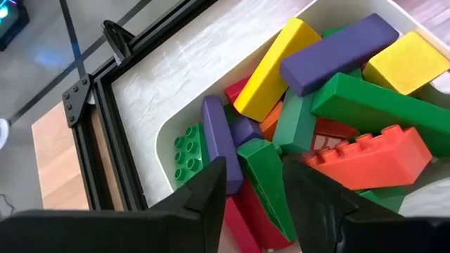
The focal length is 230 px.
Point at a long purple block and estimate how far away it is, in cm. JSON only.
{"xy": [338, 53], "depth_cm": 14.4}
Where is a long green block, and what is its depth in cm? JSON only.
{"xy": [352, 102], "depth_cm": 12.3}
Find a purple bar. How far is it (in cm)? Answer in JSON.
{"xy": [246, 130], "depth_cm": 17.6}
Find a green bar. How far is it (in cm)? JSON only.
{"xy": [261, 164], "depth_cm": 13.9}
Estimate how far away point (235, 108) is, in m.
0.186
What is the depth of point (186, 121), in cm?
19.6
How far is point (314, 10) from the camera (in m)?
0.161
